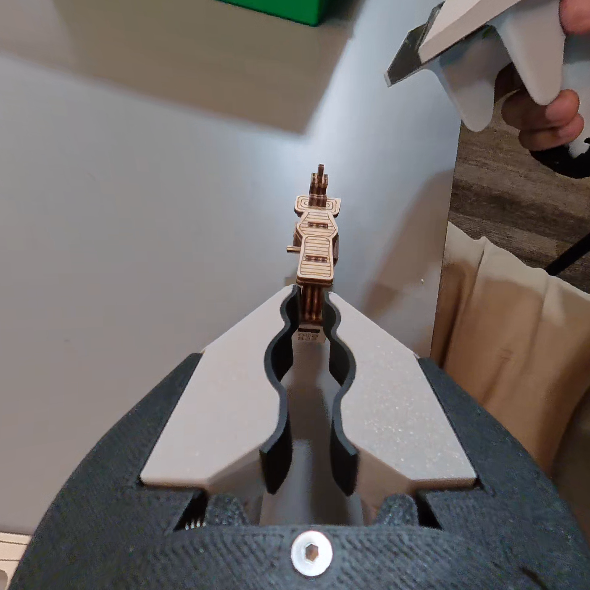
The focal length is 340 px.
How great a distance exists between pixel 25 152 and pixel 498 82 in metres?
0.287

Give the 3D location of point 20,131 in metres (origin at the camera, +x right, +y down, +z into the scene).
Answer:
(-0.172, -0.102, 0.238)

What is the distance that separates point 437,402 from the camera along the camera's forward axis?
7.7 cm

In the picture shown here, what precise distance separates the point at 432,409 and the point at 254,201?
0.175 meters

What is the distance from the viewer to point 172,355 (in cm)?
17.0

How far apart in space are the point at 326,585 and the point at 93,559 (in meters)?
0.037

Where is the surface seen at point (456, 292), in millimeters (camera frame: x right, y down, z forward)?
(128, -1, 257)

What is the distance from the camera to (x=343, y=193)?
0.224 meters

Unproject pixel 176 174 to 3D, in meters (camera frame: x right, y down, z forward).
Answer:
(-0.073, -0.074, 0.226)

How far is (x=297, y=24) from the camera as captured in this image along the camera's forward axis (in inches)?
12.29

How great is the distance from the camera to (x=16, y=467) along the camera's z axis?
0.474ft

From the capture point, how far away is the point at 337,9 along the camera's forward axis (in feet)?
1.071

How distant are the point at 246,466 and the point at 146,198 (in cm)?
19.3

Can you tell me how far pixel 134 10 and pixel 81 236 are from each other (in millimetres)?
226

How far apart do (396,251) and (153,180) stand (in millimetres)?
156

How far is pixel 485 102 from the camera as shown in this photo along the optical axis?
7.61 inches

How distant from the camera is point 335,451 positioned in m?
0.075

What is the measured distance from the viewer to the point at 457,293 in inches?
10.12
